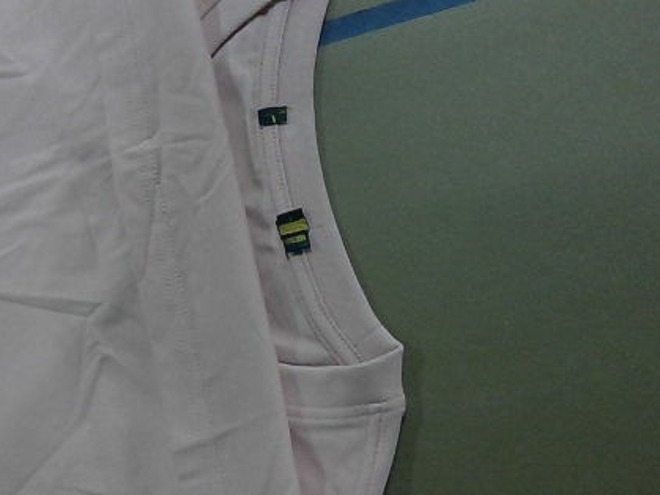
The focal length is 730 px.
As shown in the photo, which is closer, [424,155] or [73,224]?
[424,155]

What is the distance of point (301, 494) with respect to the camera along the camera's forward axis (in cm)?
28.9

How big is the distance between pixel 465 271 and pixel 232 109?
0.394 ft

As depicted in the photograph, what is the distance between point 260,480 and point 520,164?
16.1cm

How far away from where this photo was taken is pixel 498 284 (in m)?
0.284

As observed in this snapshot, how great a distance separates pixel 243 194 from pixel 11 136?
4.69 inches

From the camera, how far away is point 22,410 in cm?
31.6

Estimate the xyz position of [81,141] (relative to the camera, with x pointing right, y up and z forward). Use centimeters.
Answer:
(-11.3, 4.9, 32.6)

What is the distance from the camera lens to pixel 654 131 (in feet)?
0.918

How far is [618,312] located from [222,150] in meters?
0.168

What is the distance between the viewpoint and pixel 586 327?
0.906 feet

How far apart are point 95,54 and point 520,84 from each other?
187 mm

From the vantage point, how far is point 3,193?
1.088ft

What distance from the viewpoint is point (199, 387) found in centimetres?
29.8

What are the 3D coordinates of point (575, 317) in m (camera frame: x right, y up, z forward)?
(0.091, -0.026, 0.277)

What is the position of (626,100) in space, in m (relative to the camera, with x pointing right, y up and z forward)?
(0.111, 0.055, 0.283)

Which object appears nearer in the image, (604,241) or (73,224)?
(604,241)

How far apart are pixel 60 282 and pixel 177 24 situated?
127mm

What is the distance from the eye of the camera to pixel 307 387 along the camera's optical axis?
0.292 m

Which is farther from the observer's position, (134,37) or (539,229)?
(134,37)

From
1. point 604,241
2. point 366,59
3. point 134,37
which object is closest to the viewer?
point 604,241

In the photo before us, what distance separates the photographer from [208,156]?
12.19 inches

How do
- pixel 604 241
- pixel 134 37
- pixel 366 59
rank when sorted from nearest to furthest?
pixel 604 241 → pixel 366 59 → pixel 134 37
